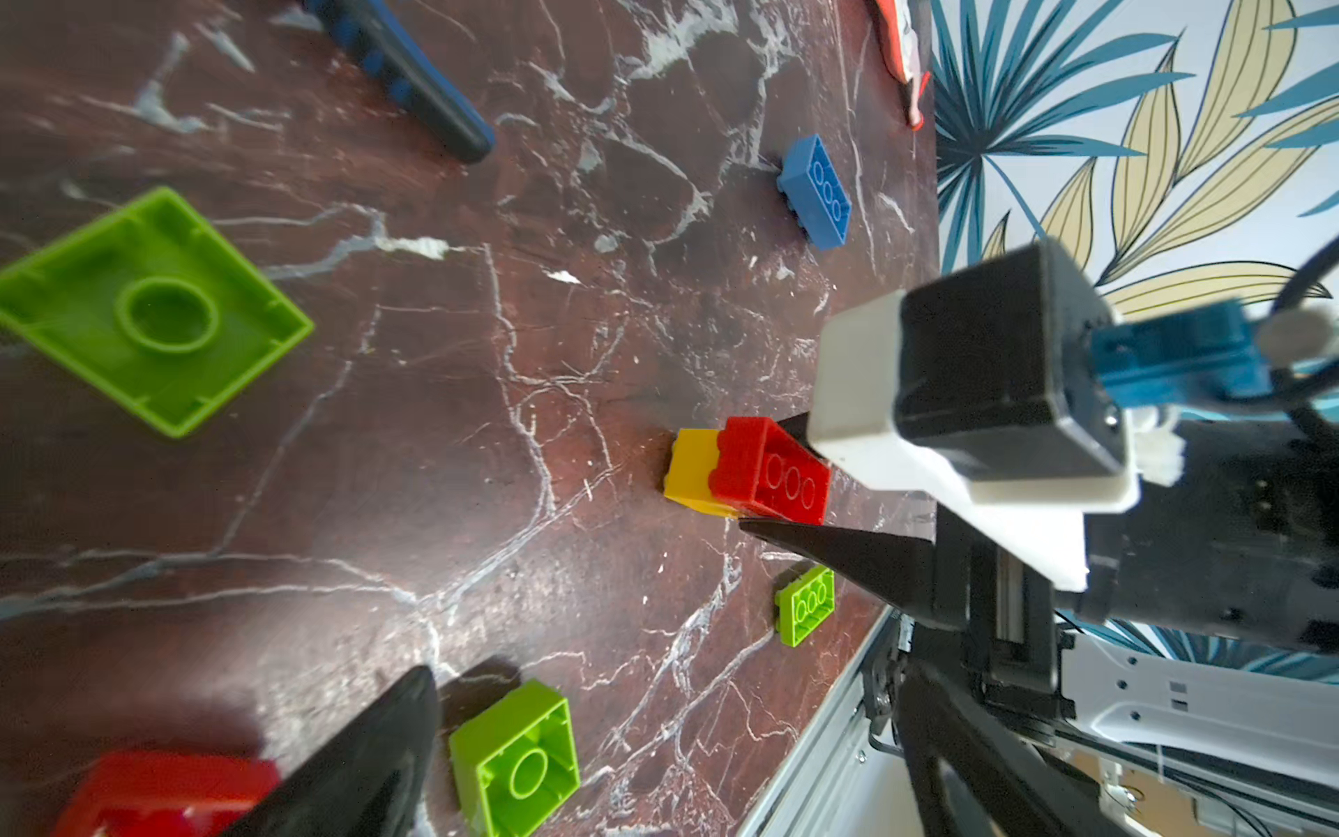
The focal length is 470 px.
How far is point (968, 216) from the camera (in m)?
0.66
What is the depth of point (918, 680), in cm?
8.8
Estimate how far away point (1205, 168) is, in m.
0.51
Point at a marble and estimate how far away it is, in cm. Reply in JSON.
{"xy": [574, 298], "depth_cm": 18.6}
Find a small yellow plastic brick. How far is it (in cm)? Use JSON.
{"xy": [694, 457], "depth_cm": 21.5}
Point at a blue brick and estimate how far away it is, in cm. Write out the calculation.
Location: (816, 196)
Edge pixels: (791, 146), (838, 246)
Size in the image = √((838 − 791)² + (246 − 146)²) = 110 px
Actual size ≈ 7.0 cm
Distance from the camera = focal length × actual size / size in the image = 470 × 7.0 / 110 = 29.9 cm
